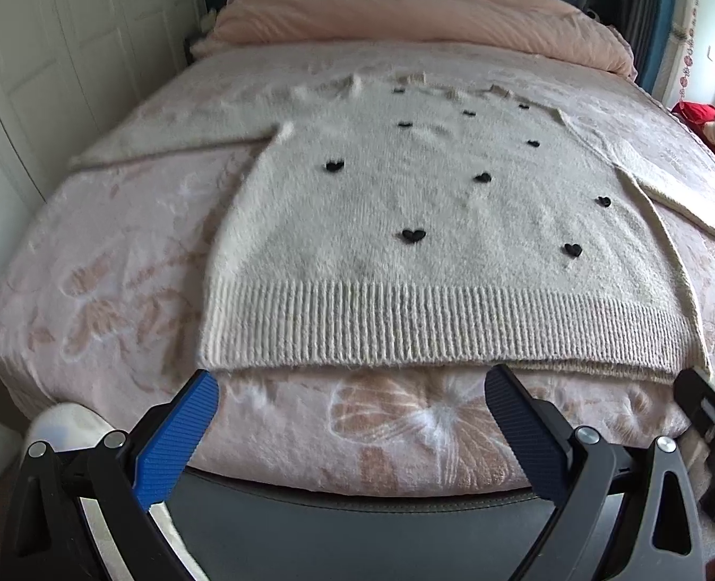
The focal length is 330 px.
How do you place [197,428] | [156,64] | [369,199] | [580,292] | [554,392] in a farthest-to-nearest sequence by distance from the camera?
1. [156,64]
2. [369,199]
3. [580,292]
4. [554,392]
5. [197,428]

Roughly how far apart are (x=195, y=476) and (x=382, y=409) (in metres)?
0.152

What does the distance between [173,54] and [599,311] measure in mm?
2033

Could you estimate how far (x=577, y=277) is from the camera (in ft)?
0.788

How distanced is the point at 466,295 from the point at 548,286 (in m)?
0.075

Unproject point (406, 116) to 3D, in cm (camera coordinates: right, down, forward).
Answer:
(7.1, -24.2, 40.9)

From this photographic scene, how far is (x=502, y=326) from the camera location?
21.7 cm

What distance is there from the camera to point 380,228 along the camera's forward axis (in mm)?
276

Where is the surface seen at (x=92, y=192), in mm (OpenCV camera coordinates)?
(-386, -138, 343)

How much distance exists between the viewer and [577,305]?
0.733 ft

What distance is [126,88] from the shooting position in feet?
3.234

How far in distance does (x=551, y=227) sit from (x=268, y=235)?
0.271 meters

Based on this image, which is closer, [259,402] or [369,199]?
[259,402]

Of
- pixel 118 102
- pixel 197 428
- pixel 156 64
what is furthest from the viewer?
pixel 156 64

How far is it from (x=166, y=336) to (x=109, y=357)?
62mm

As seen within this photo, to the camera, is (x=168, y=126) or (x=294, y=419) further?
(x=168, y=126)

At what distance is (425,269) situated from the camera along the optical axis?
24.7 cm

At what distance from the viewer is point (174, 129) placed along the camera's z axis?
1.400 feet

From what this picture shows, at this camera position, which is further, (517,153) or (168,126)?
(168,126)

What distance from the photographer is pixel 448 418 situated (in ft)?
0.653

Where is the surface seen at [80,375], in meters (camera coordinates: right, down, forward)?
(-0.238, 0.078, 0.200)

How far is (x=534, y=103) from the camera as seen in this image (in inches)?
18.25

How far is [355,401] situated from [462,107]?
0.462 m
